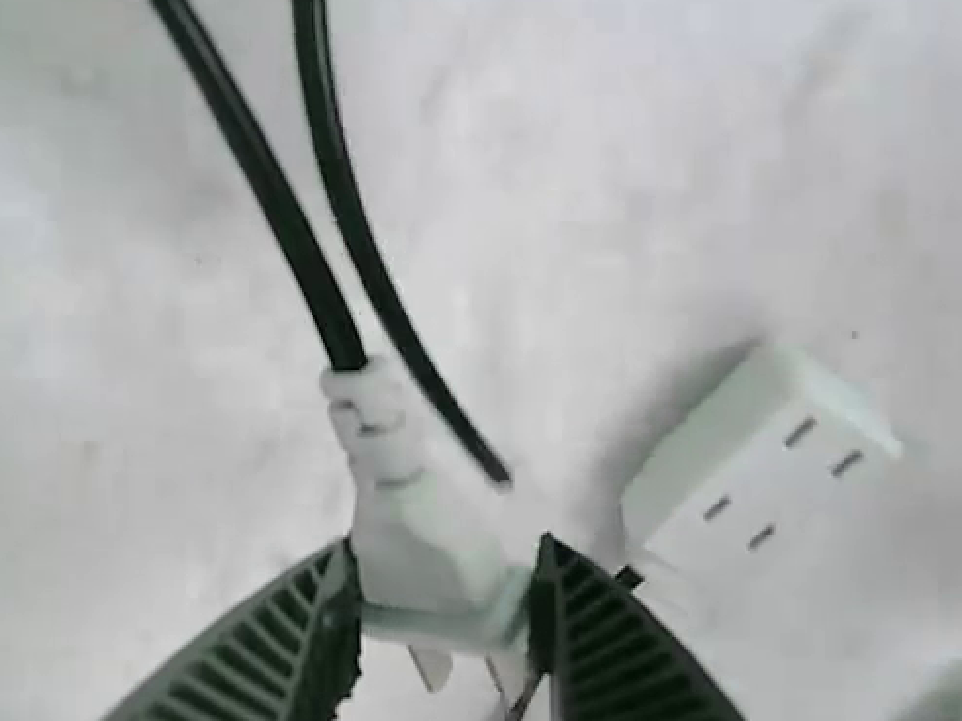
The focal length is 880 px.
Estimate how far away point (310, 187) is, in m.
0.163
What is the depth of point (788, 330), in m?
0.171
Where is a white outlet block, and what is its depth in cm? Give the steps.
Location: (786, 437)
Endpoints: (667, 559), (845, 385)
Span in pixels = √((845 - 667)² + (559 - 385)²) = 249 px
True span ≈ 4.9 cm
Depth = focal length × true span / span in pixels = 880 × 4.9 / 249 = 17.3 cm
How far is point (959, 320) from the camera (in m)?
0.168
